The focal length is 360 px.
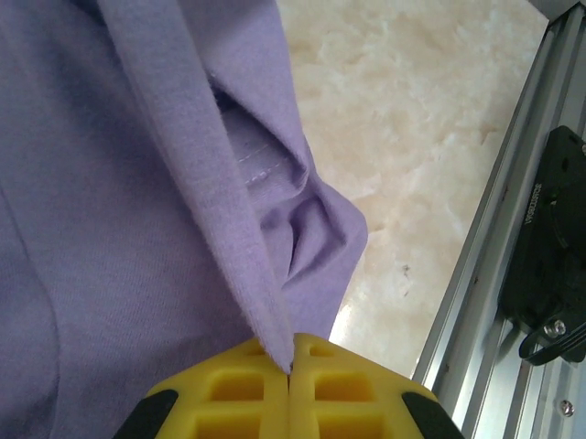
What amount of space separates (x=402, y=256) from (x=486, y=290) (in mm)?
69

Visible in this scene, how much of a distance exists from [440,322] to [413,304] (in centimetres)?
2.3

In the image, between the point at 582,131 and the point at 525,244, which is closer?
the point at 525,244

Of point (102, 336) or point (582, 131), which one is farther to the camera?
point (582, 131)

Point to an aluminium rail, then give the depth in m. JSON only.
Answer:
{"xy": [485, 303], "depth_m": 0.240}

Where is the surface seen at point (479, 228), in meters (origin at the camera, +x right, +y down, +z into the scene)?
(0.139, 0.004, 0.259)

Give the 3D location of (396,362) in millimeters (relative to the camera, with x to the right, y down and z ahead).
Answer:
(63, 80, 205)

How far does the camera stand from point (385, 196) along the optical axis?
0.776 ft

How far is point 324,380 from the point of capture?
7.2 cm

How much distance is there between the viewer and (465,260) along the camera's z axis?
24.6 cm

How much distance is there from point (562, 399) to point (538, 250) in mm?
100

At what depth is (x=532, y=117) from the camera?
1.051 feet

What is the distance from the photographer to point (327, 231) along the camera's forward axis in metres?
0.18

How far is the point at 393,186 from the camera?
0.24 metres

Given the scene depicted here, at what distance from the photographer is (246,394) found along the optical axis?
0.07 meters

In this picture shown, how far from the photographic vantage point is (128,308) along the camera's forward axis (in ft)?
0.43

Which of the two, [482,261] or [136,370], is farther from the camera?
[482,261]

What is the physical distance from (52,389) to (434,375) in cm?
19.3
